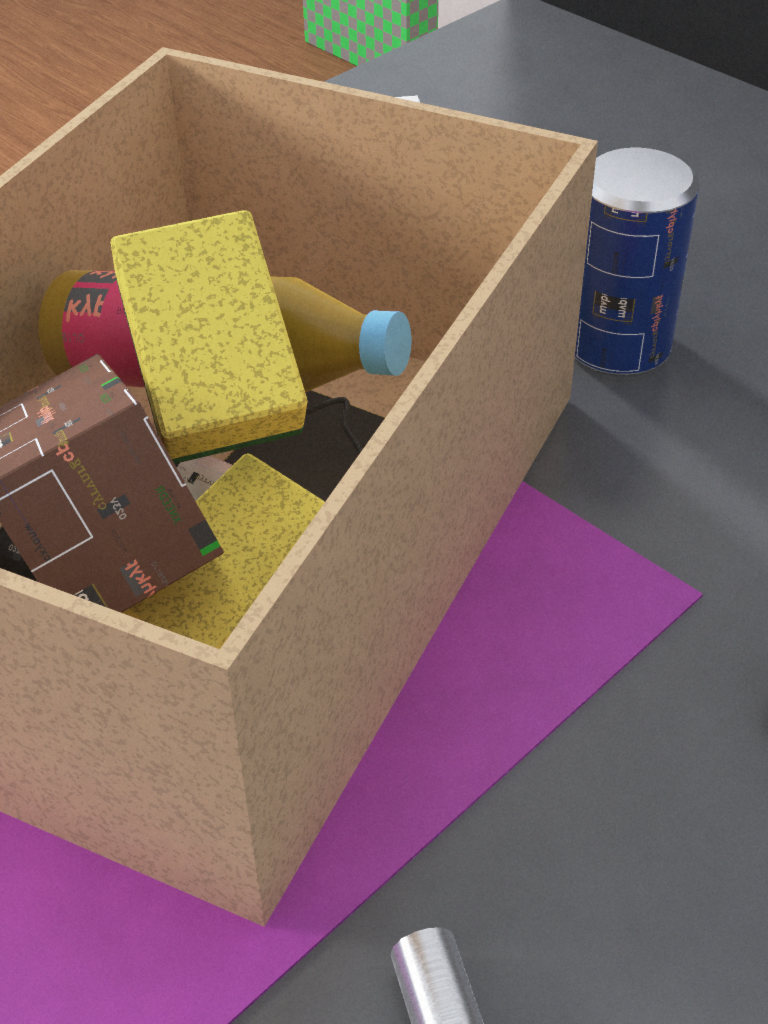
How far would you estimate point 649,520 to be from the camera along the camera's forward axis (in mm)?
748

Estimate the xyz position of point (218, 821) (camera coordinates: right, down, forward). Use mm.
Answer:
(-64, 120, 531)

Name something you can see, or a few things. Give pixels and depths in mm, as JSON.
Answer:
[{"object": "box", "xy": [96, 491], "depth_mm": 531}]

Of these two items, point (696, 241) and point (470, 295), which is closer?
point (470, 295)

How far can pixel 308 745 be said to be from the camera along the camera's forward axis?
1.831 ft

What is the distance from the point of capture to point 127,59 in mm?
2702

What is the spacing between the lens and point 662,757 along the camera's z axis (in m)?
0.637

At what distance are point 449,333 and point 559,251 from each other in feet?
0.447

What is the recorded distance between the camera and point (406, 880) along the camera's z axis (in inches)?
23.33

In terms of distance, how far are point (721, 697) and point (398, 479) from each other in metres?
0.211

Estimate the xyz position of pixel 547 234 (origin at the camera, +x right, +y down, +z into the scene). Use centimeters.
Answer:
(7.9, -13.4, 66.5)

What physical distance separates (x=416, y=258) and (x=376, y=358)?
17.5cm

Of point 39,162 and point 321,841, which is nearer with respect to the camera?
point 321,841

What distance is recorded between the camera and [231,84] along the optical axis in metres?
0.769

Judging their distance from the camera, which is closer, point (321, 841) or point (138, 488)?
point (138, 488)

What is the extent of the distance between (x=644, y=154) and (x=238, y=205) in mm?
241

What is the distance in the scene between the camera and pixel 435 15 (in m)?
2.548

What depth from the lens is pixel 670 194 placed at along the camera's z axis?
29.80 inches
